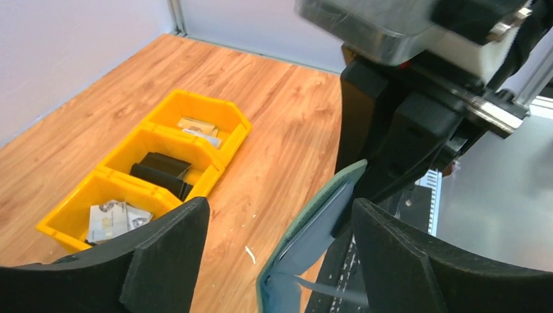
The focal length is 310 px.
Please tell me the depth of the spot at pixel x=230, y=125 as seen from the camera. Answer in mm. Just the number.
657

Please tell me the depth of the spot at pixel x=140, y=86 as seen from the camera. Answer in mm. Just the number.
791

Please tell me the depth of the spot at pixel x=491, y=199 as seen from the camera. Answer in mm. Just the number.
564

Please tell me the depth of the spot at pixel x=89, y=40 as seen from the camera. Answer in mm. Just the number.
760

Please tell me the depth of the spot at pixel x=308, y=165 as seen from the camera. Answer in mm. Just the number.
619

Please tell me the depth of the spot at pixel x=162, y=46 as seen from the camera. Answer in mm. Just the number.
923

